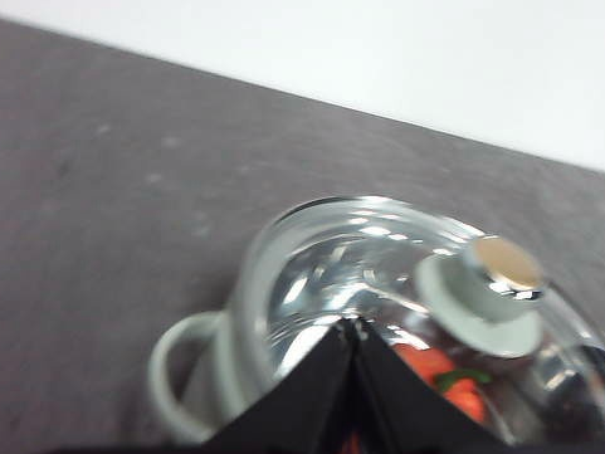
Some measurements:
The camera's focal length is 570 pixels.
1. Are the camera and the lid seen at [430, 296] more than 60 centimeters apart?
No
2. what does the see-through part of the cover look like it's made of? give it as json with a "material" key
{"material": "glass"}
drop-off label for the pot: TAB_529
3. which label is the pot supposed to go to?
the pot should go to TAB_529.
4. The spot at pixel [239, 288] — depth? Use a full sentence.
From where the picture was taken, the spot at pixel [239, 288] is about 28.3 centimeters away.
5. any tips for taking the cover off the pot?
grip the knob and lift straight up
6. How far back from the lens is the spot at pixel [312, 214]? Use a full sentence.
In camera coordinates, the spot at pixel [312, 214] has a depth of 34.3 centimeters.
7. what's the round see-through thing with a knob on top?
it's a clear lid sitting on a pot.
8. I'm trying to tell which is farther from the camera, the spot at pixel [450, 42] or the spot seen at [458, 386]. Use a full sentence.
Ranking the spot at pixel [450, 42] and the spot seen at [458, 386] by depth, the farther comes out as the spot at pixel [450, 42].
